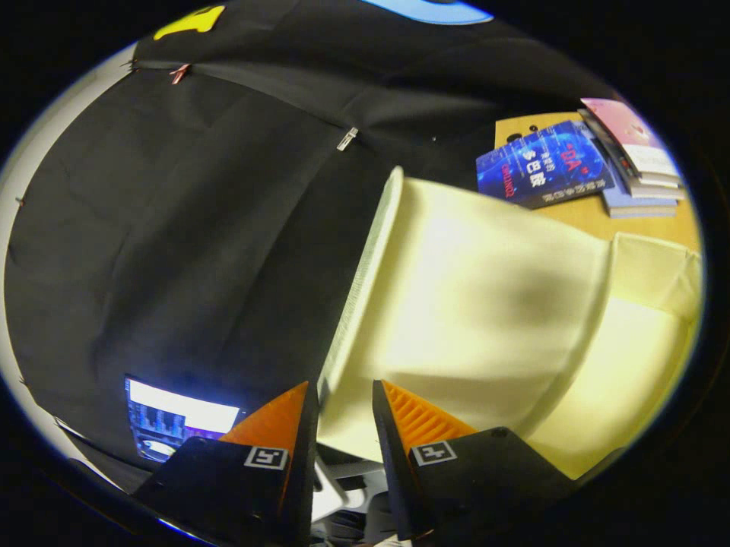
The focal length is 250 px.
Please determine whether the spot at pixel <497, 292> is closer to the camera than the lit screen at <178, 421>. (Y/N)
Y
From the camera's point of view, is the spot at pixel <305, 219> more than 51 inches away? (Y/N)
N
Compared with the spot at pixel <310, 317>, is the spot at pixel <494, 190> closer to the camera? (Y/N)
Y
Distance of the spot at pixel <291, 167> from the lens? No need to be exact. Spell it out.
Twenty-three inches
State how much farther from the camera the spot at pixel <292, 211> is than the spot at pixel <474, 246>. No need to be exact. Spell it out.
Eighteen inches
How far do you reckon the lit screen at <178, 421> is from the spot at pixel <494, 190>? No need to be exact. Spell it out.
Forty-one inches
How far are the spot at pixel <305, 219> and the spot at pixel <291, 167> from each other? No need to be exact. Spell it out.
Seven inches
